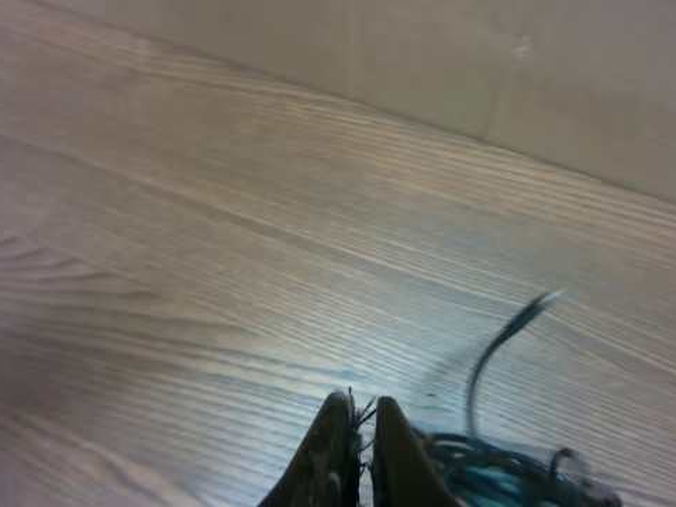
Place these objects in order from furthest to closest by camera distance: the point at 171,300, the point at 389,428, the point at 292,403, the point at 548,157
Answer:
the point at 548,157
the point at 171,300
the point at 292,403
the point at 389,428

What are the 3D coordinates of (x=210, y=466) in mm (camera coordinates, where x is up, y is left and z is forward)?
(-157, 93, 343)

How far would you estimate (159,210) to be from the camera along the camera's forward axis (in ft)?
1.424

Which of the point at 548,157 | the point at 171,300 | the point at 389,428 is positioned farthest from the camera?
the point at 548,157

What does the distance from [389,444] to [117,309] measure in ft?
1.243

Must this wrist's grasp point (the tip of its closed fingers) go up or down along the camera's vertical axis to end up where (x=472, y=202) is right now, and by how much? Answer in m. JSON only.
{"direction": "up", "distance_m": 0.083}

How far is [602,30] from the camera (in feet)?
1.006

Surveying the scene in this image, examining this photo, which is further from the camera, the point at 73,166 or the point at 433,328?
the point at 73,166

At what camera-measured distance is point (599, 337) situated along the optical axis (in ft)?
1.193

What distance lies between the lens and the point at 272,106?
1.567ft

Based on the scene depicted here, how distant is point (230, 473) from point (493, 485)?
0.192 m

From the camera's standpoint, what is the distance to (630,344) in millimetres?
359

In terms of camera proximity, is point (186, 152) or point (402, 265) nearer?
point (402, 265)

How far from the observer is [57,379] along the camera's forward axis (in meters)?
0.375

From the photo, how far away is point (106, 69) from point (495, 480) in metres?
0.546

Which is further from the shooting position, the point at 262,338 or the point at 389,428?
the point at 262,338

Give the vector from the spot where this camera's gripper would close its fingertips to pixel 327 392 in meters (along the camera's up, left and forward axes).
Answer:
(-0.074, 0.015, 0.265)

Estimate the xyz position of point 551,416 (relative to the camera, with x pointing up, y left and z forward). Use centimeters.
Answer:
(-12.6, -16.6, 34.2)

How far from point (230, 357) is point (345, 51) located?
0.292 meters

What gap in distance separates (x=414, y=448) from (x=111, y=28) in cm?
60.7

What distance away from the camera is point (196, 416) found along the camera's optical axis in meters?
0.358

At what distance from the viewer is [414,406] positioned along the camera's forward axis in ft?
1.154

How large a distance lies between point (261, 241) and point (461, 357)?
200 millimetres

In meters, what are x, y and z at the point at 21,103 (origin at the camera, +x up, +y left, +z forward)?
(0.155, 0.326, 0.493)

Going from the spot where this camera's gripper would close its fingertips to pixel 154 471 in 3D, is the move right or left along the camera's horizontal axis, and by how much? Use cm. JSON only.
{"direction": "left", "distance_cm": 14.1}

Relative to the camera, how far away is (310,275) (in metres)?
0.400

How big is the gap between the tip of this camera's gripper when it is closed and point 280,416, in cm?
27.9
